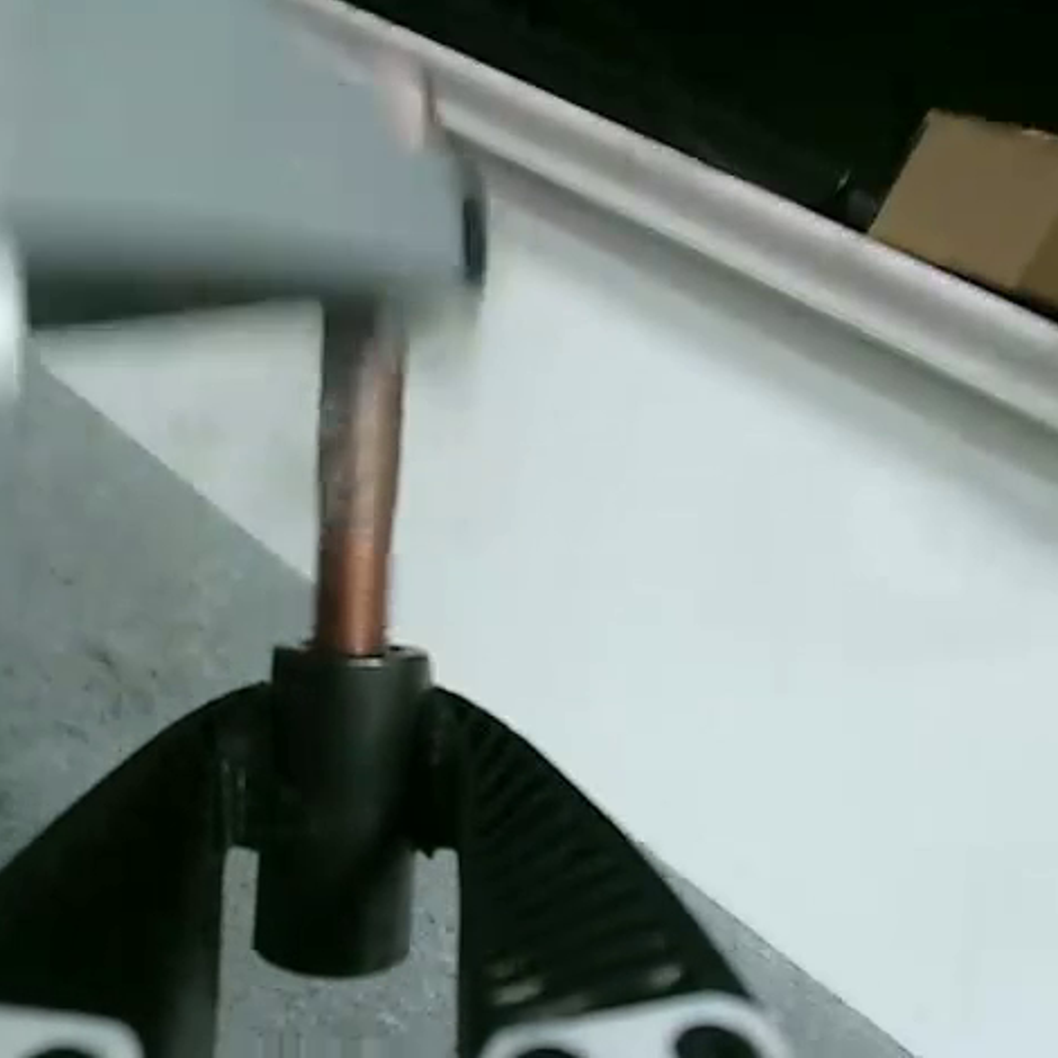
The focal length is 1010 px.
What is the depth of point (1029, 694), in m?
0.39
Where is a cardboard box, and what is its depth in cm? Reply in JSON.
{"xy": [991, 201], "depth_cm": 36.0}
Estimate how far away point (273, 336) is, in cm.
55.6
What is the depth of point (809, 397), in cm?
41.9
